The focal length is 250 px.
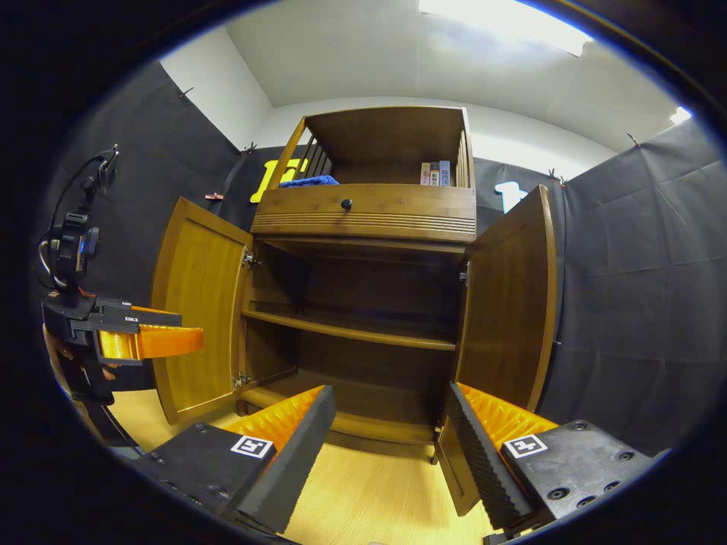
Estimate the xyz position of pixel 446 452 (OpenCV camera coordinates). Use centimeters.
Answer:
(15.9, 42.9, 35.2)

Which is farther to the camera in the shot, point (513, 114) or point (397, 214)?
point (513, 114)

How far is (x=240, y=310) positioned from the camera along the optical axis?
0.593 metres

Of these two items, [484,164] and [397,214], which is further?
[484,164]

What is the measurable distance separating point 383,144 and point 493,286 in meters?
0.856

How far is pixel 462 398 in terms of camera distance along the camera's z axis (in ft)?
0.371

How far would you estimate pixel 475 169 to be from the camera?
112.0cm

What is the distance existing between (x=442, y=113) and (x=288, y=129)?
1618mm

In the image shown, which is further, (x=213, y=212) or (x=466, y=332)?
(x=213, y=212)

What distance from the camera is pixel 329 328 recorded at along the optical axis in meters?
0.518

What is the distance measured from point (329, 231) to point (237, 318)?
357 millimetres

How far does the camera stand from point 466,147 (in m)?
0.548

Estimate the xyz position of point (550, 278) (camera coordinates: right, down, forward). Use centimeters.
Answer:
(17.2, 0.6, 17.6)

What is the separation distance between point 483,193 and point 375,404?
117.7cm

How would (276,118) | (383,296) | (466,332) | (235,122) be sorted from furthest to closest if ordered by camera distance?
(276,118) → (235,122) → (383,296) → (466,332)

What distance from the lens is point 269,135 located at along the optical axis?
68.16 inches

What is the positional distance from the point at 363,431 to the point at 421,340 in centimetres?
31.1

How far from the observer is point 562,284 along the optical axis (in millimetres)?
881

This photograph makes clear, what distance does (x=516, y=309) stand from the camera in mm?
240

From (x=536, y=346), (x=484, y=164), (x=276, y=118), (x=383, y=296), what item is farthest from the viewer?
(x=276, y=118)

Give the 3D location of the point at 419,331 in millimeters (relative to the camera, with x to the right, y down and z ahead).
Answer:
(152, 188, 641)

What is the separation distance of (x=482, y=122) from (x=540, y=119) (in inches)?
30.52

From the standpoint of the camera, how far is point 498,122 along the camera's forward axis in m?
1.444
